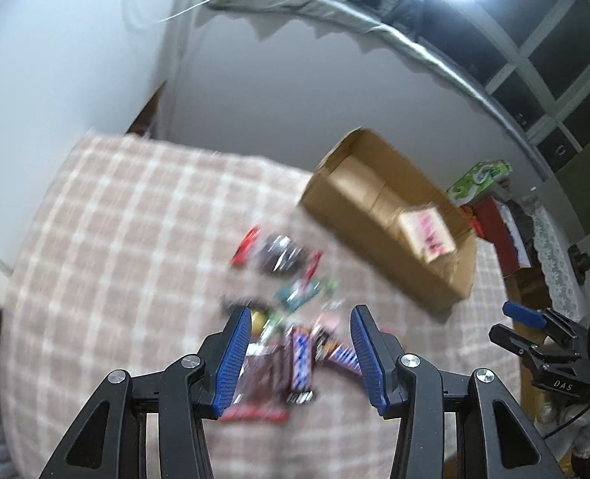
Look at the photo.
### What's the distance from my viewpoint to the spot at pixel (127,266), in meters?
0.214 meters

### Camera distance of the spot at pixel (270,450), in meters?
0.177 meters

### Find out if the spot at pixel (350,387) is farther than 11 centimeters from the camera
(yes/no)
yes

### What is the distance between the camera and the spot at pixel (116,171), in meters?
0.252 meters

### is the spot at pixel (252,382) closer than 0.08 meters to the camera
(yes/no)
no

